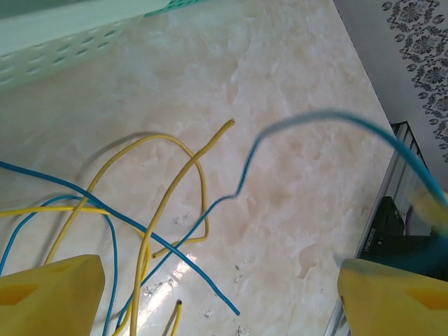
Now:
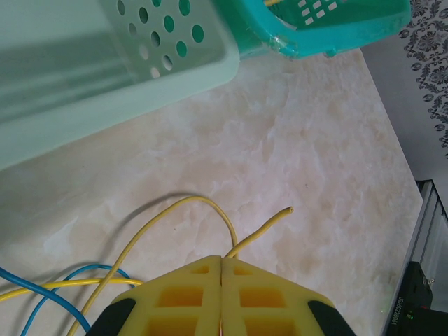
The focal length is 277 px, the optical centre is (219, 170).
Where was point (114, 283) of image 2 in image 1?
[87, 212]
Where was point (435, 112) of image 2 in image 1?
[407, 52]
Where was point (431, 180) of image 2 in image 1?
[406, 122]
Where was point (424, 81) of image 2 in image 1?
[395, 21]
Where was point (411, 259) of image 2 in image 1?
[384, 194]
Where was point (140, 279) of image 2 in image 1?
[112, 209]
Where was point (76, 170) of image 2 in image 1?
[39, 112]
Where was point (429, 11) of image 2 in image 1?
out of view
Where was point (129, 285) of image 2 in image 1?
[102, 215]
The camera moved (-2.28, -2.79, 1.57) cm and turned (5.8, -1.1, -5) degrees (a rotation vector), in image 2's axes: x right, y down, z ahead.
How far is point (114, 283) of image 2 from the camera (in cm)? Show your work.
Same point in image 1: (87, 212)
Lens distortion: small
Corrected for the turn = (87, 212) rotated by (-5.8, 1.1, 5) degrees = (87, 229)
Disparity in y = 229 − 283 = -54 px
Pixels from centre = 229 − 170 = 59 px
Depth = (focal length × move down − pixels from centre × move ahead) / disparity = (277 × (-2.79) − 59 × 1.57) / (-54) = (-772.83 − 92.63) / (-54) = -865.46 / (-54) = 16.0 cm
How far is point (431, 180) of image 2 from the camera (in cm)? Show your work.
Same point in image 1: (406, 122)
Lens distortion: small
Corrected for the turn = (406, 122) rotated by (-5.8, 1.1, 5) degrees = (414, 167)
Disparity in x = 414 − 431 = -17 px
Pixels from centre = 414 − 219 = 195 px
Depth = (focal length × move right − pixels from centre × move ahead) / disparity = (277 × (-2.28) − 195 × 1.57) / (-17) = (-631.56 − 306.15) / (-17) = -937.71 / (-17) = 55.2 cm
